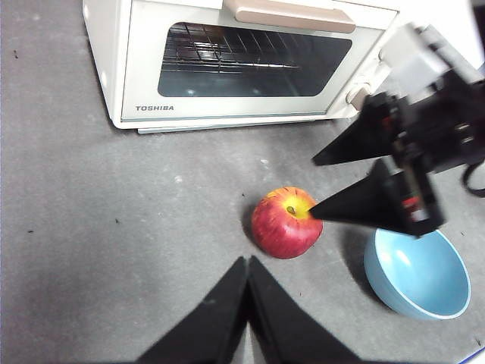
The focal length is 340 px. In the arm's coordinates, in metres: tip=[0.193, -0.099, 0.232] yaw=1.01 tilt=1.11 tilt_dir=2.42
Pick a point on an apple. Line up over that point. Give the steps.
Apple: pixel (286, 223)
Where the gripper would land: below the picture
Error right in the picture ≈ 0.087 m
Error up in the picture ≈ 0.135 m
Picture right, in the arm's axes = (cos(yaw), sin(yaw)) = (cos(1.01), sin(1.01)) = (0.532, 0.847)
Picture up, in the arm's axes = (-sin(yaw), cos(yaw)) = (-0.847, 0.532)
Move = error right * picture right + error up * picture up = 0.087 * (0.532, 0.847) + 0.135 * (-0.847, 0.532) = (-0.068, 0.146) m
New position = tip + move = (0.193, -0.099) + (-0.068, 0.146) = (0.125, 0.047) m
Distance to move = sqrt((-0.068)^2 + 0.146^2) = 0.161 m
Lined up to begin with (within 0.02 m)? 0.161 >= 0.02, so no
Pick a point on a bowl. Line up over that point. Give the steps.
Bowl: pixel (415, 273)
Where the gripper would land: below the picture
Error right in the picture ≈ 0.279 m
Error up in the picture ≈ 0.137 m
Picture right, in the arm's axes = (cos(yaw), sin(yaw)) = (cos(1.01), sin(1.01)) = (0.532, 0.847)
Picture up, in the arm's axes = (-sin(yaw), cos(yaw)) = (-0.847, 0.532)
Move = error right * picture right + error up * picture up = 0.279 * (0.532, 0.847) + 0.137 * (-0.847, 0.532) = (0.032, 0.309) m
New position = tip + move = (0.193, -0.099) + (0.032, 0.309) = (0.225, 0.210) m
Distance to move = sqrt(0.032^2 + 0.309^2) = 0.311 m
Lined up to begin with (within 0.02 m)? 0.311 >= 0.02, so no
